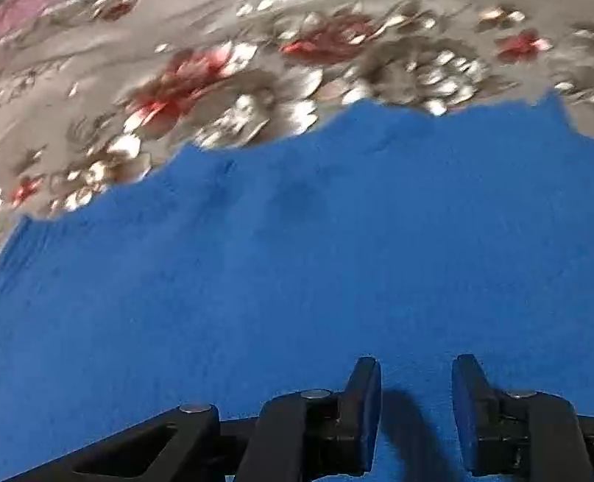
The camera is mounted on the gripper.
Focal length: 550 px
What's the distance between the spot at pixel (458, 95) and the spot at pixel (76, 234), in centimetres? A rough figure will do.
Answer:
Roughly 25 cm
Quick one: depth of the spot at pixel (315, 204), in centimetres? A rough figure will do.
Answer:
Roughly 28 cm
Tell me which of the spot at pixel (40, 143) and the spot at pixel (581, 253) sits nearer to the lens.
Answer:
The spot at pixel (581, 253)
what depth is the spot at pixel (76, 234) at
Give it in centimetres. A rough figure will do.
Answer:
Roughly 33 cm
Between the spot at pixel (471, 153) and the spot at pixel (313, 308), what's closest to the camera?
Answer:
The spot at pixel (313, 308)
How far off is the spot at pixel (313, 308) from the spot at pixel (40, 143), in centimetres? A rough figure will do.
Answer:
Roughly 37 cm
